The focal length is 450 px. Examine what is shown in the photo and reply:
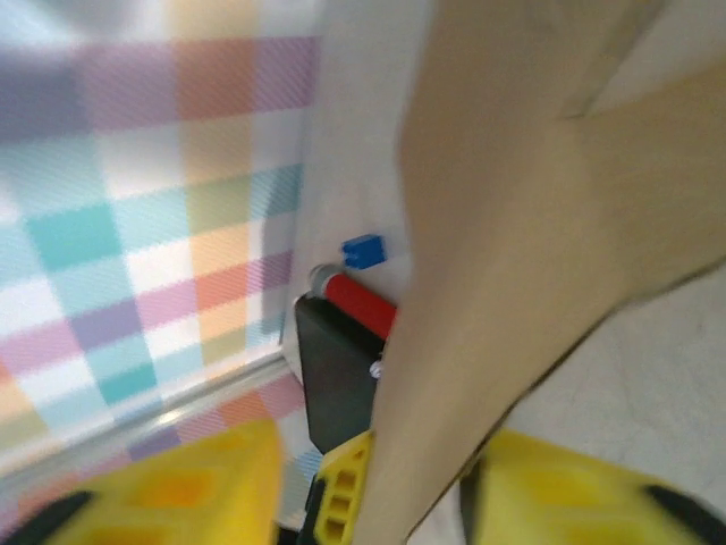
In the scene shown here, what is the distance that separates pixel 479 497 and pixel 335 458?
179mm

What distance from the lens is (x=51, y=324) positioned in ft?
1.940

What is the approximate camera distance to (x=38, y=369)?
0.630m

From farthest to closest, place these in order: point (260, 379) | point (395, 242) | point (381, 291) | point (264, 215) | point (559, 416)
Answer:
point (260, 379) → point (264, 215) → point (381, 291) → point (395, 242) → point (559, 416)

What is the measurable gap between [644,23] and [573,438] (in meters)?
0.320

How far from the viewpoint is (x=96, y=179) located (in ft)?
1.608

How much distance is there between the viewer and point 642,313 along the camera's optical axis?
30.6cm

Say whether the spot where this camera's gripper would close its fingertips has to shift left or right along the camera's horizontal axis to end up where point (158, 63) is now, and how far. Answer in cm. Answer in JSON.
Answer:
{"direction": "left", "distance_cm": 20.1}

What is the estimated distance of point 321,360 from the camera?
0.627 m

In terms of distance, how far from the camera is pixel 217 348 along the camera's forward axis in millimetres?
846

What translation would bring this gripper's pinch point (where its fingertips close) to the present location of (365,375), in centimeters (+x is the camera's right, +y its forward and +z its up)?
(0.8, 43.8, -8.5)

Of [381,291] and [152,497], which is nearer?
[152,497]

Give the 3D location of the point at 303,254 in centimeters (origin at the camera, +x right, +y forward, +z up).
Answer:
(-8.8, 72.7, 3.1)

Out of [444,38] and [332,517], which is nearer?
[332,517]

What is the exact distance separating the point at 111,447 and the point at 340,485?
0.760m

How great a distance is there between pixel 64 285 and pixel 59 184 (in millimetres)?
152

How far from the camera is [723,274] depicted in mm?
260

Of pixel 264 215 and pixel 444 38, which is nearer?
pixel 444 38

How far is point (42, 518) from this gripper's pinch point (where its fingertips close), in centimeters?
5.5

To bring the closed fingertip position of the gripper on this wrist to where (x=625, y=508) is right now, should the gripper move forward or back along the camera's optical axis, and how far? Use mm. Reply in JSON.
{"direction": "back", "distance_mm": 34}

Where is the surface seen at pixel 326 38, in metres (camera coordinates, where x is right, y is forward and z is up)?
(-0.036, 0.502, 0.267)

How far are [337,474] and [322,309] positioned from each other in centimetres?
38.0

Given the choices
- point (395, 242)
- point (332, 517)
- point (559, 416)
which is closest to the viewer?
point (332, 517)

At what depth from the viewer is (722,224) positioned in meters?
0.256

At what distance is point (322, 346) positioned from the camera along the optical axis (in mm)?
610

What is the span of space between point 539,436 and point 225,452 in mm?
416

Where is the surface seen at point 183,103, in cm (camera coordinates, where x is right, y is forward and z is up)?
(-19.1, 48.5, 18.6)
